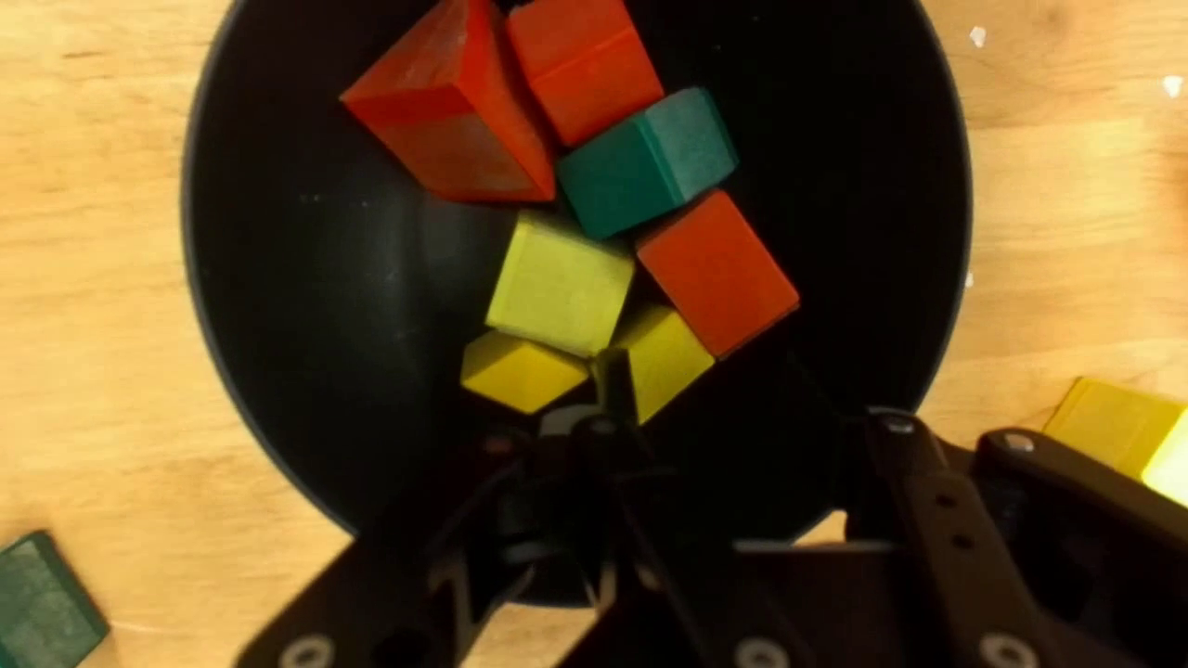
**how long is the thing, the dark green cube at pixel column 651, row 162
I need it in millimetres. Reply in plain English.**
The length of the dark green cube at pixel column 651, row 162 is about 43 millimeters.

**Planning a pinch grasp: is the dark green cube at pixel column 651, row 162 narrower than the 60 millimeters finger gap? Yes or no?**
yes

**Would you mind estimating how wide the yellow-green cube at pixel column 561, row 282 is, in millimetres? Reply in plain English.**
Measured across, the yellow-green cube at pixel column 561, row 282 comes to 33 millimeters.

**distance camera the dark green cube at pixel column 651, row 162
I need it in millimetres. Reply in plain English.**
Looking through the camera, the dark green cube at pixel column 651, row 162 is about 161 millimeters away.

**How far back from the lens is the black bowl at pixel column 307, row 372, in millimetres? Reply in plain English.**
The depth of the black bowl at pixel column 307, row 372 is 161 millimeters.

